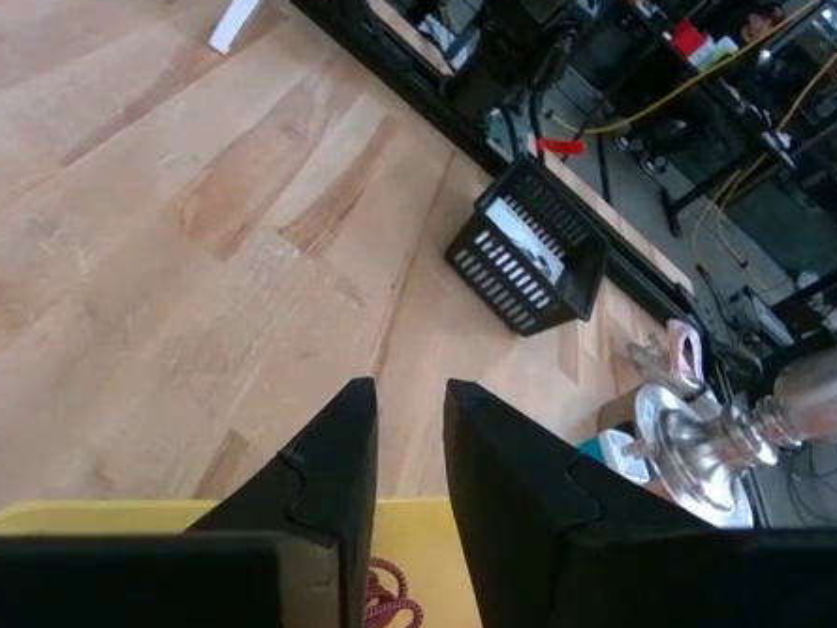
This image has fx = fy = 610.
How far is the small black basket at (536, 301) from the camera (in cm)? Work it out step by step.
True size ≈ 11.3 cm
Edges: (479, 197), (591, 309)
Size in the image = √((591 − 479)² + (309 − 197)²) = 158 px
Distance = focal length × true size ÷ size in the image = 610 × 11.3 ÷ 158 = 43.6 cm
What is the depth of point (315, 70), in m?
0.50
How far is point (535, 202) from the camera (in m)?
0.56
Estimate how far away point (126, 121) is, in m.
0.33
